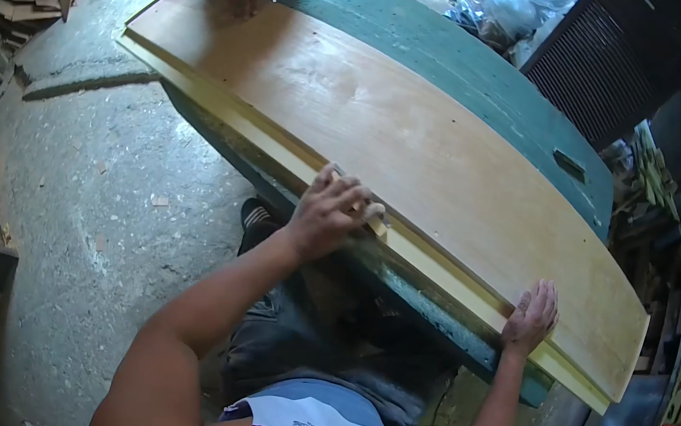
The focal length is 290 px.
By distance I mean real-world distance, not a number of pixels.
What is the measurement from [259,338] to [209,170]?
36.37 inches

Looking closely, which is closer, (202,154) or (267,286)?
(267,286)

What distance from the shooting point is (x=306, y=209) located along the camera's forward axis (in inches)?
17.20

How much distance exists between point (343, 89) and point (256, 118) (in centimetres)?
18.2

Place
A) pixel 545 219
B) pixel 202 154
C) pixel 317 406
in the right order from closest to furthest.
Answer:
pixel 317 406 → pixel 545 219 → pixel 202 154

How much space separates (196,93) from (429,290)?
62.4 centimetres

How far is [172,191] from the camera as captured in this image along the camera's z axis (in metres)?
1.150

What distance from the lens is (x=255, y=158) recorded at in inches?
20.85

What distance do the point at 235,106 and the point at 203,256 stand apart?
78.4cm

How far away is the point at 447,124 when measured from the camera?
55.4 centimetres

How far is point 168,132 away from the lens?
1225 millimetres

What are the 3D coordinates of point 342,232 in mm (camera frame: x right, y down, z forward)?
(2, 29, 431)

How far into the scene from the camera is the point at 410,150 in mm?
527

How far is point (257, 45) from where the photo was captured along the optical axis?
0.555m

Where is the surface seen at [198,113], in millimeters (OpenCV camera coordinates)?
(-316, -221, 570)

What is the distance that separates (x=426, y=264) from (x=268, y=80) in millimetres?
467

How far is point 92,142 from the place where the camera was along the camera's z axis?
1.147 meters

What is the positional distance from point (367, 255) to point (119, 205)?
1.236 meters

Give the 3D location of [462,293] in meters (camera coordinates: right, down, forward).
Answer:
(0.222, 0.146, 0.482)

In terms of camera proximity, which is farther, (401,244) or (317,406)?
(401,244)

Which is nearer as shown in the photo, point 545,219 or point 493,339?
point 493,339

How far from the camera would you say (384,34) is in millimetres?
695

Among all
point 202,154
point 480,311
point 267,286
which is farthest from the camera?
point 202,154
